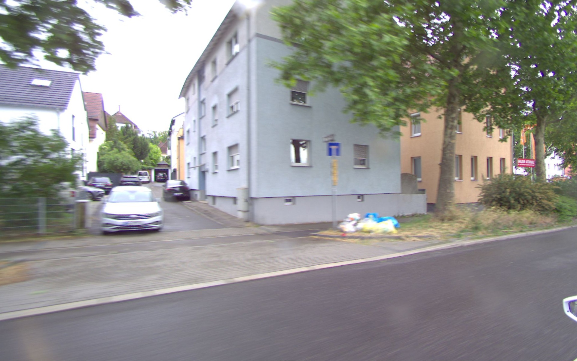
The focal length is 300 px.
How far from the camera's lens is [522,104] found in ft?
47.1

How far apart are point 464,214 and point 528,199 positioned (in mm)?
3946

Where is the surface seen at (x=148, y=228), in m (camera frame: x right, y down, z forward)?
(-5.04, 1.55, 10.50)

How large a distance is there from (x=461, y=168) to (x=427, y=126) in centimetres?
358

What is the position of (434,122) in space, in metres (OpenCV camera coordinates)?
(9.29, -3.72, 19.15)

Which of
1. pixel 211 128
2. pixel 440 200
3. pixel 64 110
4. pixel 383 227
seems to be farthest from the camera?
pixel 64 110

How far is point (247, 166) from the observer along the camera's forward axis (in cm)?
1260

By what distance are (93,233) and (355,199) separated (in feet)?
36.5

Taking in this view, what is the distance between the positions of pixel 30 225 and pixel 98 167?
3091cm

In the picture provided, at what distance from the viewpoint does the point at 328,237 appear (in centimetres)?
855

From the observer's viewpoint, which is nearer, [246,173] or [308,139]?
[246,173]

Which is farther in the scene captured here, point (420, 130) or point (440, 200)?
point (420, 130)

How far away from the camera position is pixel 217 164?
16344 mm

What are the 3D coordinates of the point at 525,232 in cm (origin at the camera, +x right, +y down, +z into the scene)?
(747, 154, 943)

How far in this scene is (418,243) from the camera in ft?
23.6

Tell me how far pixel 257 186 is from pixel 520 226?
9.40m

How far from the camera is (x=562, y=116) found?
14.4 meters

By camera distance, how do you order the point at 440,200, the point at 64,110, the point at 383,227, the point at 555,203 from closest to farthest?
1. the point at 383,227
2. the point at 440,200
3. the point at 555,203
4. the point at 64,110

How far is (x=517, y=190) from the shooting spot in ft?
38.0

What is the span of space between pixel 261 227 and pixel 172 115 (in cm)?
3173

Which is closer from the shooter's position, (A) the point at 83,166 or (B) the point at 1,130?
(B) the point at 1,130

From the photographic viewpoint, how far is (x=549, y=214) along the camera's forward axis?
11926 mm

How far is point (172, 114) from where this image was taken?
37.7m
